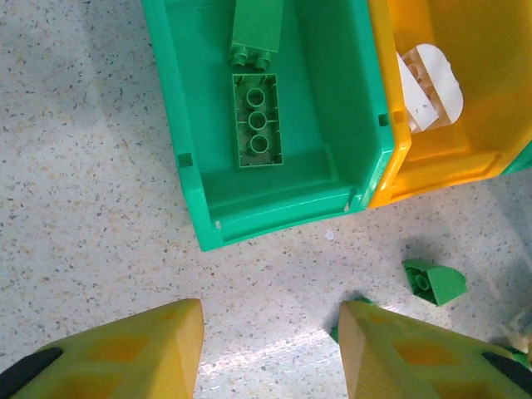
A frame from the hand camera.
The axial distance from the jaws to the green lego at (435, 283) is 0.126 meters.
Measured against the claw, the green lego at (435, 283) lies right.
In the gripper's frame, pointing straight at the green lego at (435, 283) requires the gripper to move down.
